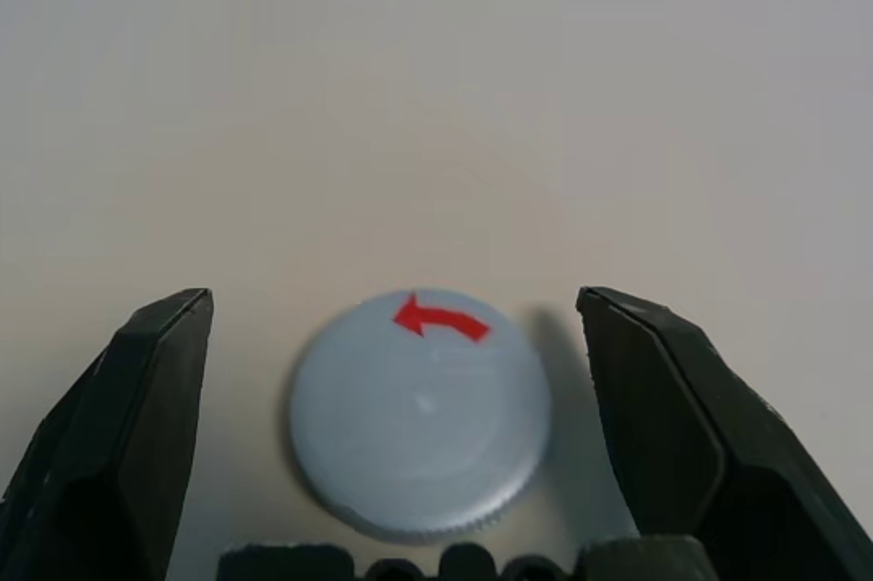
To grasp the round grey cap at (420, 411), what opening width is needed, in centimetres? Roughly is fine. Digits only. 5
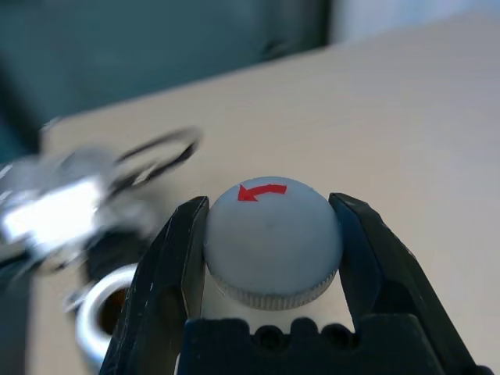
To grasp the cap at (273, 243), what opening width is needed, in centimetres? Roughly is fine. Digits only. 5
